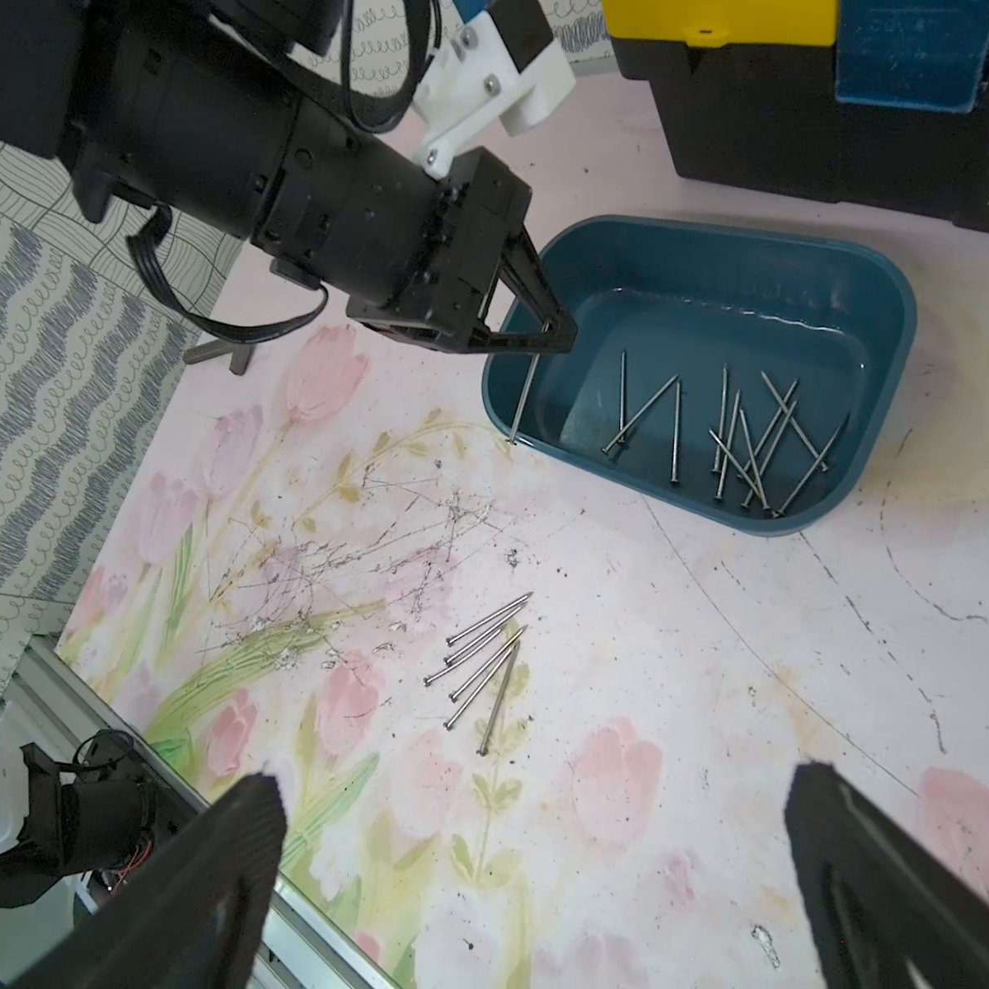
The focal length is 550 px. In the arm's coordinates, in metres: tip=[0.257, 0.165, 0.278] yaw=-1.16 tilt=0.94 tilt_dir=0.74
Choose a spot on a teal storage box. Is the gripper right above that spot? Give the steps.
Teal storage box: pixel (731, 256)
Going straight down, the gripper lands at: (717, 757)
Offset right in the image ~ 0.048 m
Offset up in the image ~ 0.277 m
Image right, in the arm's axes = (cos(yaw), sin(yaw)) = (cos(-1.16), sin(-1.16)) = (0.399, -0.917)
Image up, in the arm's axes = (-sin(yaw), cos(yaw)) = (0.917, 0.399)
Move = offset right * image right + offset up * image up = 0.048 * (0.399, -0.917) + 0.277 * (0.917, 0.399) = (0.273, 0.067) m
Goal = tip + move = (0.257, 0.165) + (0.273, 0.067) = (0.530, 0.232) m
Length of the move = sqrt(0.273**2 + 0.067**2) = 0.281 m
Lined up (within 0.02 m)? 0.281 >= 0.02, so no
